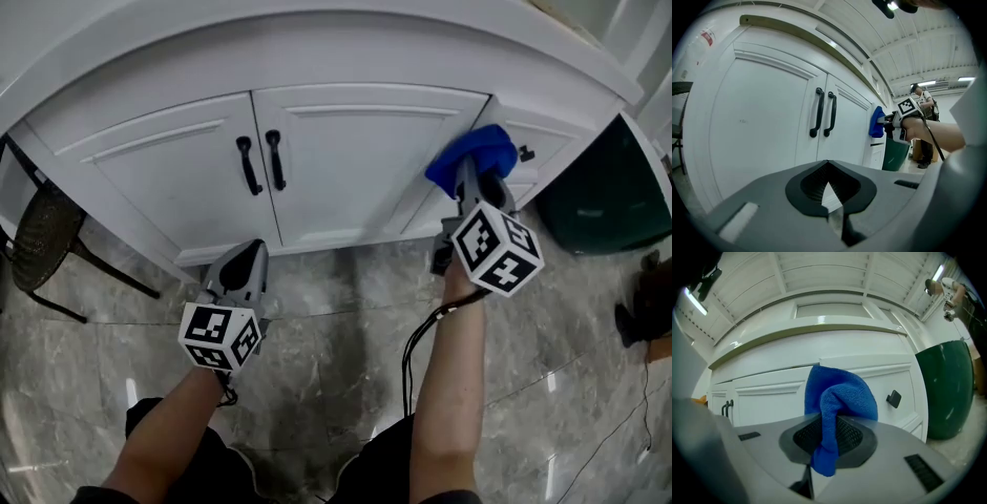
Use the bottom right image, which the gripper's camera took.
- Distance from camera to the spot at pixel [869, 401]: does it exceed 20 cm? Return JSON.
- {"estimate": false}
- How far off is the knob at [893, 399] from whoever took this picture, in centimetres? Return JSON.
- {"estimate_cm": 11.6}
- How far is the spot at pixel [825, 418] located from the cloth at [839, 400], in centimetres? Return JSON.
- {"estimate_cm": 3.0}
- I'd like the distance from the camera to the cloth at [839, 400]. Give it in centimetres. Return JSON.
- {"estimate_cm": 9.2}
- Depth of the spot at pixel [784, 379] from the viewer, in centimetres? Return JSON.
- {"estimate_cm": 14.0}
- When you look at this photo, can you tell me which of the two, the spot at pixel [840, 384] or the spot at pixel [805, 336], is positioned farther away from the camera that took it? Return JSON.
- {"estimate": "spot at pixel [805, 336]"}
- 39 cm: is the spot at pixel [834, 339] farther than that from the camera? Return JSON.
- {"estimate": false}
